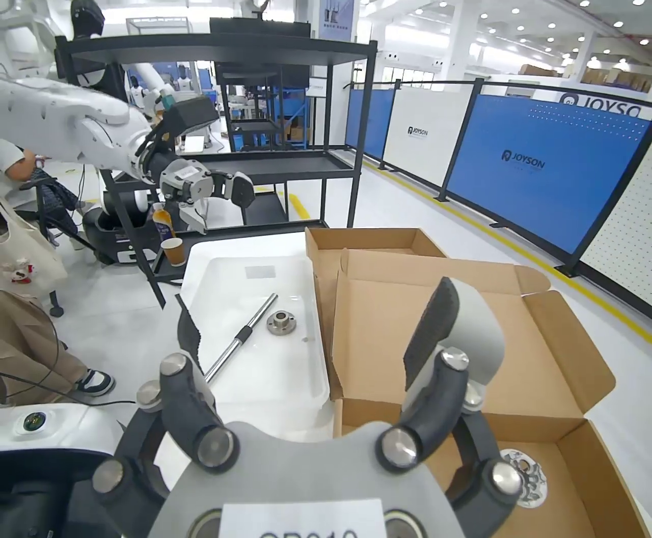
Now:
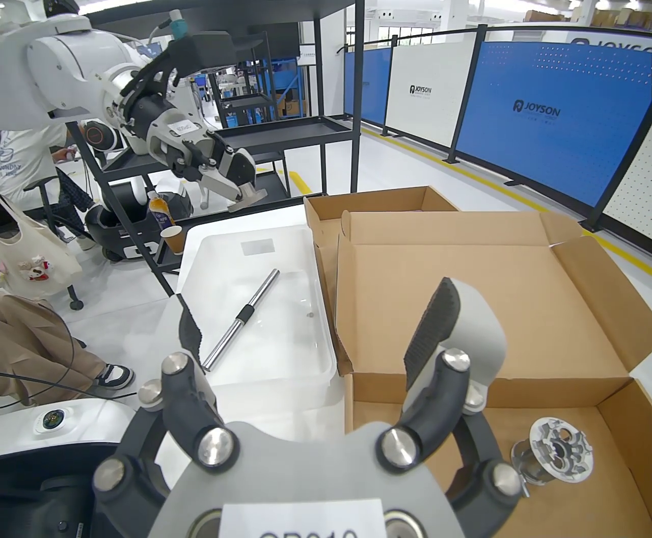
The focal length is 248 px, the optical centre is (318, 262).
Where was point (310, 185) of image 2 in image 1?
[309, 210]
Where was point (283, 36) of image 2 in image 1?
[295, 69]
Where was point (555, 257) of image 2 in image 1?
[526, 306]
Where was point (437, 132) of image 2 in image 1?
[430, 171]
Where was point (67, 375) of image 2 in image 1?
[49, 377]
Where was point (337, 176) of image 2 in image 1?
[335, 203]
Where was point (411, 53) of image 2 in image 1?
[412, 97]
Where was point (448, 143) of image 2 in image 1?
[440, 183]
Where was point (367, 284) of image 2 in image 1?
[360, 317]
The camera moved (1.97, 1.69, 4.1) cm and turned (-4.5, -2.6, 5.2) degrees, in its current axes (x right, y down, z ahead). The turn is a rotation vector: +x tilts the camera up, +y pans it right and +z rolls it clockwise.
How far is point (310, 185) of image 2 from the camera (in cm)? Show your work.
In image 1: (309, 210)
Lens distortion: small
With the camera's turn undone = (309, 210) rotated by (4.5, 2.6, -5.2) degrees = (315, 190)
Parallax in x = 315 - 310 = 5 px, too small to triangulate
Estimated depth ~ 204.8 cm
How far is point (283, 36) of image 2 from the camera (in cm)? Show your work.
In image 1: (295, 69)
Lens distortion: too large to triangulate
Estimated depth ~ 191.6 cm
